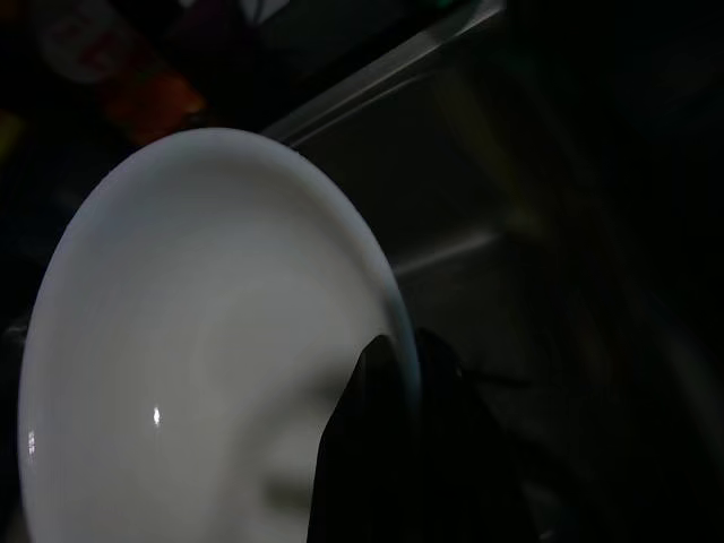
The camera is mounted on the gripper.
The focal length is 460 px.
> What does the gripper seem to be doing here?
It seems to be holding a white dish by its rim, over or near a metal sink.
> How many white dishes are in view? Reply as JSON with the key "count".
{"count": 1}
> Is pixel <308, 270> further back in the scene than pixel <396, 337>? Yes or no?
Yes.
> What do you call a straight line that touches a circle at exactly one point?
A tangent
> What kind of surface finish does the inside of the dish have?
Smooth and glossy
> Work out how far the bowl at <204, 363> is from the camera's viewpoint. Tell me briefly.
The depth is 15.0 centimeters.
